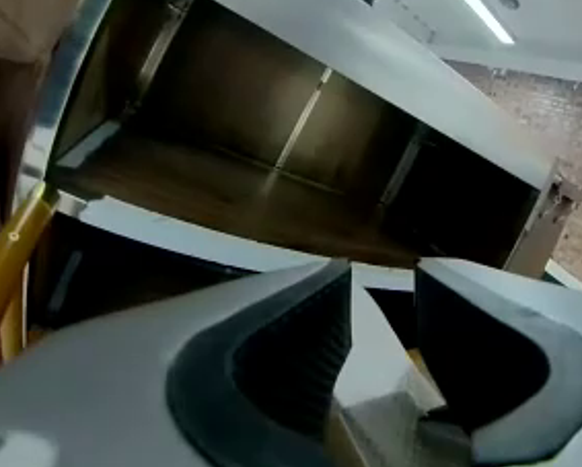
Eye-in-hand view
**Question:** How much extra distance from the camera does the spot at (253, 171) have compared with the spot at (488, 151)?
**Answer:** Close to 0.296 m.

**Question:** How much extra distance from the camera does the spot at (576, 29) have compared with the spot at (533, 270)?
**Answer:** Close to 1.086 m.

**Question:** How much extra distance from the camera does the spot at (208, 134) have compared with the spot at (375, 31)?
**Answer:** Close to 0.435 m.

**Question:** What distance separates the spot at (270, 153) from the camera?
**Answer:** Maybe 0.739 m.

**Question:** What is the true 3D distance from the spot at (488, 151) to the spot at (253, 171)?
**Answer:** I'd say 0.471 m.

